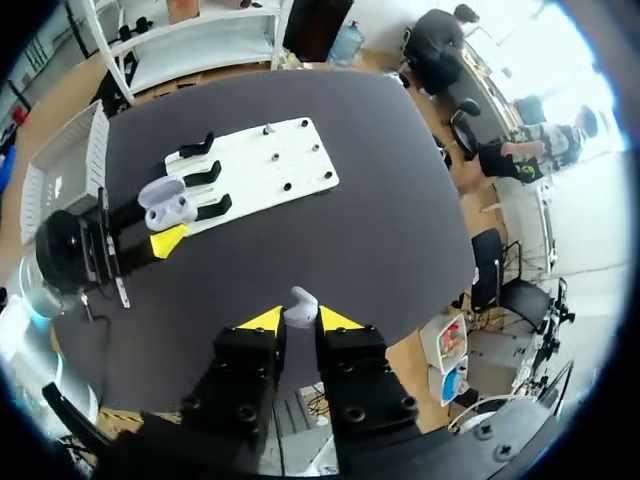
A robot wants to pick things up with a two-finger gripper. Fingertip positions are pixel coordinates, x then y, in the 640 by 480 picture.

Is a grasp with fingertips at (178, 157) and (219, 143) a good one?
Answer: Yes

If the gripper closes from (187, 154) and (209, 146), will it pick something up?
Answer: No

